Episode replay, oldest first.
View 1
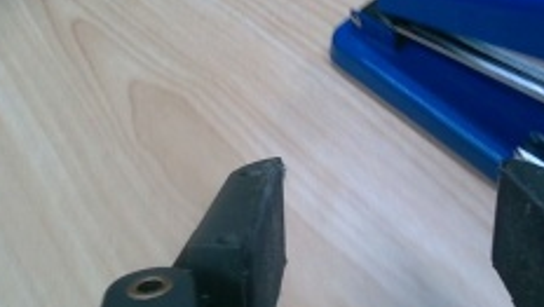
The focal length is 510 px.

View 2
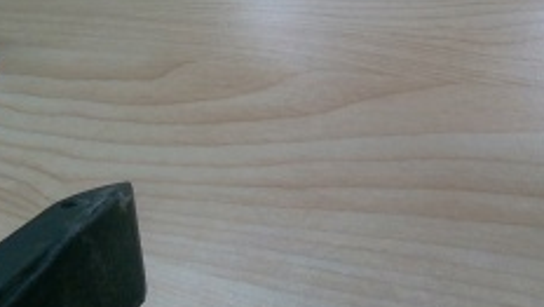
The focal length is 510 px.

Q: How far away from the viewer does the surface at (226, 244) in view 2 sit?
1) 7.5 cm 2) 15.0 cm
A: 2
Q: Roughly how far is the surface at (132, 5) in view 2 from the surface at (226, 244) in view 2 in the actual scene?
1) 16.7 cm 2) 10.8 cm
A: 1
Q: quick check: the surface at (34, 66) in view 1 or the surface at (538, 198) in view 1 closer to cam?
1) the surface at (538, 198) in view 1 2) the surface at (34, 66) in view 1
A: 1
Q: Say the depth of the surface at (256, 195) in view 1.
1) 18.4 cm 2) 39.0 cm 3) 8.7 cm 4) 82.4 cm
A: 3
